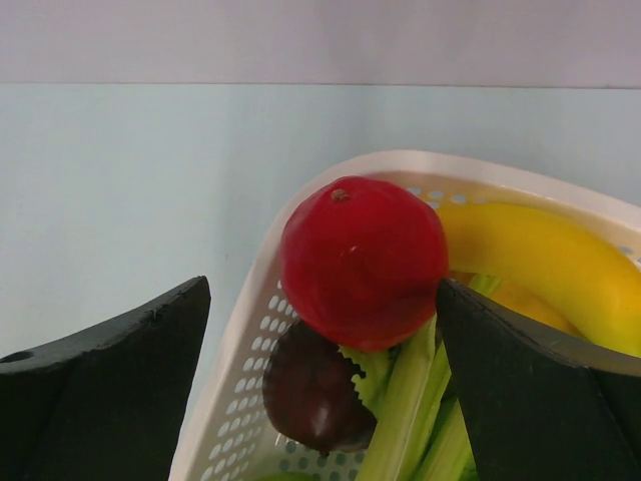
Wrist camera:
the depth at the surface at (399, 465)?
about 17.7 centimeters
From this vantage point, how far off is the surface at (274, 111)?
about 32.8 centimeters
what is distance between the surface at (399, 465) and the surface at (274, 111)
about 26.7 centimeters
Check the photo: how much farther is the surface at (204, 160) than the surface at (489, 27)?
about 9.3 centimeters
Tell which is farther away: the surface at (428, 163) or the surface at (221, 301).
the surface at (221, 301)
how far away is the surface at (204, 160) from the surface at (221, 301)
about 11.8 centimeters
